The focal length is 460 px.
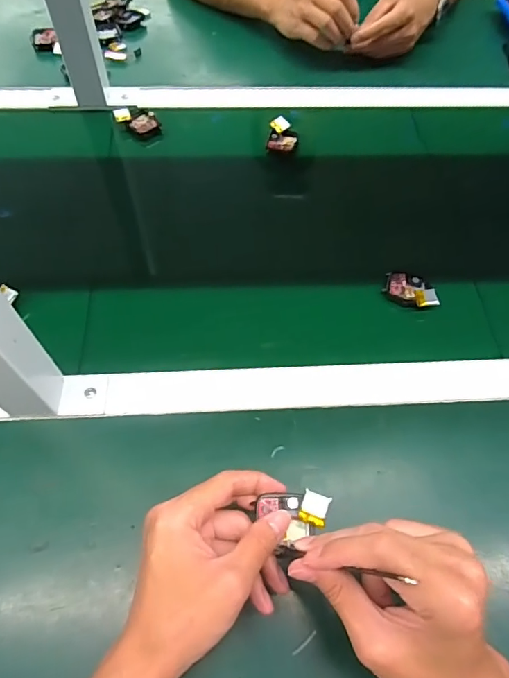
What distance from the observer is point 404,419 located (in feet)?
1.331

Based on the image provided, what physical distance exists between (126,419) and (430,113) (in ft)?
1.865

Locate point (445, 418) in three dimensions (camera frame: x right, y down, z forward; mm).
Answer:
(169, 70, 407)

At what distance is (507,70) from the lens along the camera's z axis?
0.703 m

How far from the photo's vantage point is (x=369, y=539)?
0.255 metres

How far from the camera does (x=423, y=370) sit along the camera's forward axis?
72.5 cm

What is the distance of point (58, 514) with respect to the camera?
0.359m

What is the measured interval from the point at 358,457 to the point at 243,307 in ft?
0.701

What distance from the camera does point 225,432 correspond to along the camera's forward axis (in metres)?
0.402

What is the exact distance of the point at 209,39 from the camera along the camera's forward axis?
2.391 ft

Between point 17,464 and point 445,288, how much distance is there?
45.5cm

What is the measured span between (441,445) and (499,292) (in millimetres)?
188

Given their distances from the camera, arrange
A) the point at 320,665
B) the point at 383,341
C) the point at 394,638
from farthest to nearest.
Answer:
the point at 383,341
the point at 320,665
the point at 394,638

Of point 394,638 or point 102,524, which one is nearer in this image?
point 394,638

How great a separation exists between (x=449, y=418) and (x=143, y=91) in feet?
1.895

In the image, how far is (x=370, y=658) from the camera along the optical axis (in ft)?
0.847

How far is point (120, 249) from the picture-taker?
86.8 centimetres

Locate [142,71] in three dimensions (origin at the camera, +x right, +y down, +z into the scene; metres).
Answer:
(-0.164, -0.393, 0.676)

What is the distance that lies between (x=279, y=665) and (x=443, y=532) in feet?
0.491

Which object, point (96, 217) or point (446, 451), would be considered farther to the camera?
point (96, 217)

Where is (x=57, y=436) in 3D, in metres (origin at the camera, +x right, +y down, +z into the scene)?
(-0.163, 0.081, 0.382)

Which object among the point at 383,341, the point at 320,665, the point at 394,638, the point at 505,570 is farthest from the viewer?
the point at 383,341

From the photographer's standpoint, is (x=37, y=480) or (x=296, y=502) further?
(x=37, y=480)
